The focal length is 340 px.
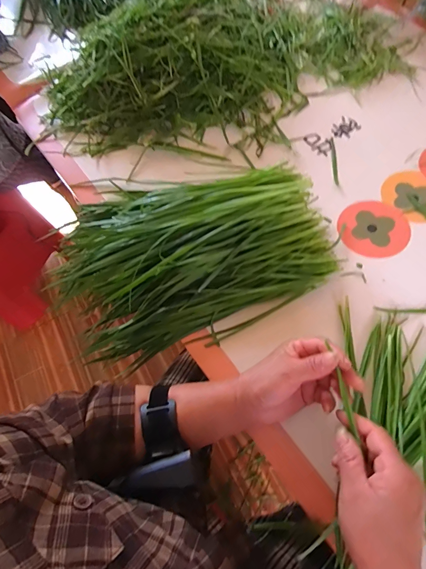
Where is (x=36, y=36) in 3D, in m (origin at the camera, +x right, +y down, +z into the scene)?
(-0.378, -0.530, 0.728)

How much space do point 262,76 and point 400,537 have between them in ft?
2.121

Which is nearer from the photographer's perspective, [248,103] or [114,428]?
[114,428]

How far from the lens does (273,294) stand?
1.415ft

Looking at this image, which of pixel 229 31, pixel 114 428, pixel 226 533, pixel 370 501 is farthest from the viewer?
pixel 229 31

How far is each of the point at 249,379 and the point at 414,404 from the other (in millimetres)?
179

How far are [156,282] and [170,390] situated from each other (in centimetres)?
13.2

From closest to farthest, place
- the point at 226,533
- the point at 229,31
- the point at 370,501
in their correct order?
the point at 370,501
the point at 226,533
the point at 229,31

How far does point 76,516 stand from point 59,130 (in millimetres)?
581

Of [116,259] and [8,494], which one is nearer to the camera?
[8,494]

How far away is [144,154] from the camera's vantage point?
549 mm

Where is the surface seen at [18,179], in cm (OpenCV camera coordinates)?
(-49.1, -26.5, 86.1)

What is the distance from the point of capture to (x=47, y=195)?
161.8 cm

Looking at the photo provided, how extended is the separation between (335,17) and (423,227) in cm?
48.4

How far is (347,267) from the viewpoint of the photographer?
0.450m

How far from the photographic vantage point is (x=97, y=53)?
0.555 meters

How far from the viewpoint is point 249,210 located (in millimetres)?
412

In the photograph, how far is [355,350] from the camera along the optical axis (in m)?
0.398

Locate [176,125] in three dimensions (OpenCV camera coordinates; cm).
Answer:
(-6.1, -26.3, 56.5)

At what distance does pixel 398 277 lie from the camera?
444 millimetres

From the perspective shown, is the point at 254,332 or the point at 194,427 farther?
the point at 254,332

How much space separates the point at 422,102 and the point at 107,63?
526 mm

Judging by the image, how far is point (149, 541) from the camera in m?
0.256
